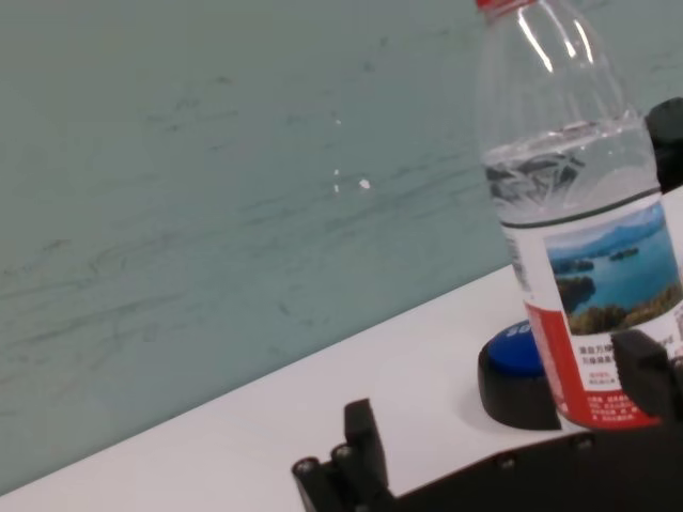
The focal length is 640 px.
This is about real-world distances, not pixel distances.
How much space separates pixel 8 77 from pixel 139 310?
7.52 inches

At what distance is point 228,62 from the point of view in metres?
0.514

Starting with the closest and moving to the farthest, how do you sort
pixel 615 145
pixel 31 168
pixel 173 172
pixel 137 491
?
pixel 615 145
pixel 137 491
pixel 31 168
pixel 173 172

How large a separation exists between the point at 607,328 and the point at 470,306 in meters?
0.307

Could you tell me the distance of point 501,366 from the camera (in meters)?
0.348

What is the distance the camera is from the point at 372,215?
22.44 inches

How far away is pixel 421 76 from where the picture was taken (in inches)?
22.53

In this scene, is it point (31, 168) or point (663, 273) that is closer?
point (663, 273)

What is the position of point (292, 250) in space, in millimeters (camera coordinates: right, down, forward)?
(-42, -5, 548)

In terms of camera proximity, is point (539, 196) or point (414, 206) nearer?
point (539, 196)

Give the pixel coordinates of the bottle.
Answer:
[581,214]

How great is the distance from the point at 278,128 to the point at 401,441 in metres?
0.281

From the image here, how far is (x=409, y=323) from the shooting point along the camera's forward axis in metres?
0.556

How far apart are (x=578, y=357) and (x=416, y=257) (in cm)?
34.0

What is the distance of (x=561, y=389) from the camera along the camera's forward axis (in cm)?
26.8

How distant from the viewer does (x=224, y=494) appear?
383 millimetres

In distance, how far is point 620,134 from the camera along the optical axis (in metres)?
0.231

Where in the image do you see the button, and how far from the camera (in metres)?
(509, 368), 0.343 metres

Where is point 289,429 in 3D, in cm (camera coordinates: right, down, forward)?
(-3.6, 11.8, 43.8)
